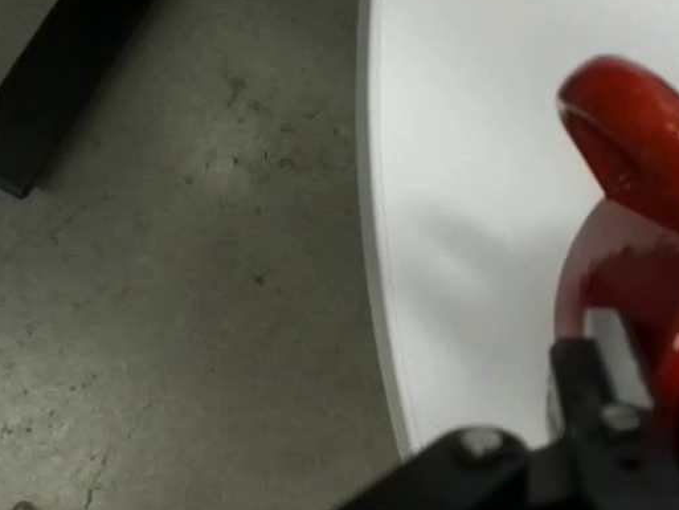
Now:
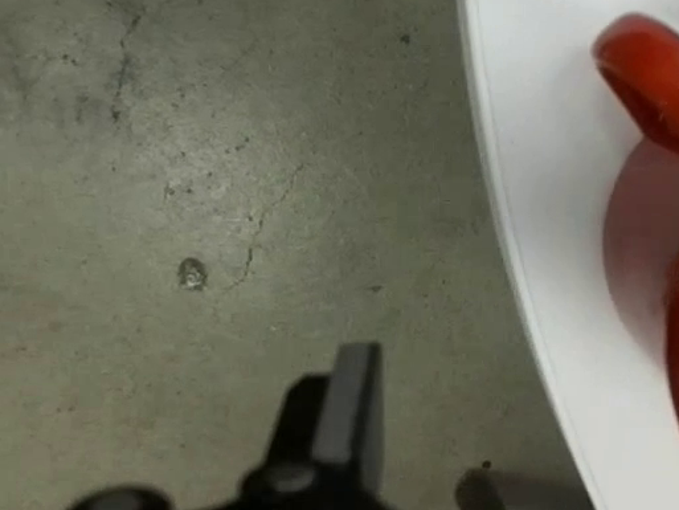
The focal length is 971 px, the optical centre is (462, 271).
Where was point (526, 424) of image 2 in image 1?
out of view
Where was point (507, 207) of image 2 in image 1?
[408, 409]
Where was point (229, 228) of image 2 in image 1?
[69, 469]
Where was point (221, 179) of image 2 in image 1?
[65, 417]
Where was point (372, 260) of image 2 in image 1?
[220, 498]
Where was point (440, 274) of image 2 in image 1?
out of view
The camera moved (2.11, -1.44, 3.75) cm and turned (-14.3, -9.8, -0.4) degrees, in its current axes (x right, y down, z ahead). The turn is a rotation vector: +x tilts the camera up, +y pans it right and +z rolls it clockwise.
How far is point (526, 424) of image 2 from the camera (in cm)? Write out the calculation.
Same point in image 1: out of view, so can't triangulate
Depth ≈ 109.3 cm
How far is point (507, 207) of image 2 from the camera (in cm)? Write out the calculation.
Same point in image 1: (408, 409)
Lens distortion: small
Without the rotation = (408, 409) rotated by (14.3, 9.8, 0.4) degrees = (575, 165)
Disparity in x = 575 − 507 = 68 px
Pixels from centre = 575 − 462 = 113 px
Depth = (focal length × move right − pixels from centre × move ahead) / disparity = (971 × 2.11 − 113 × 3.75) / 68 = (2048.81 − 423.75) / 68 = 1625.06 / 68 = 23.9 cm
